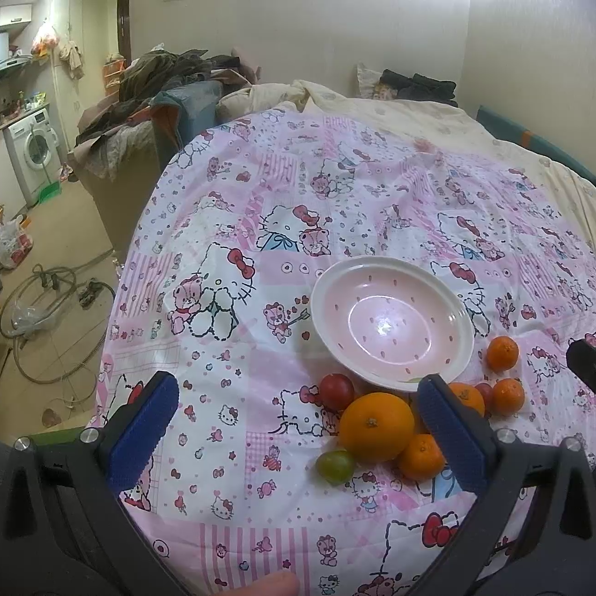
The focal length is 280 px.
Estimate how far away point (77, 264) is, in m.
1.060
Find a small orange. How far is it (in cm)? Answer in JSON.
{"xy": [421, 460], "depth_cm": 18.6}
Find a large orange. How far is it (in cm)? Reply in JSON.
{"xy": [378, 423], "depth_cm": 19.5}
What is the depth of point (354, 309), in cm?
33.6
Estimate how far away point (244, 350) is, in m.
0.268
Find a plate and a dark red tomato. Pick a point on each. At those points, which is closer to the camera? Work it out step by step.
Plate: at (385, 317), depth ≈ 33.1 cm
Dark red tomato: at (337, 388), depth ≈ 24.3 cm
Compare the depths: 24.3 < 33.1
Closer to the camera: dark red tomato
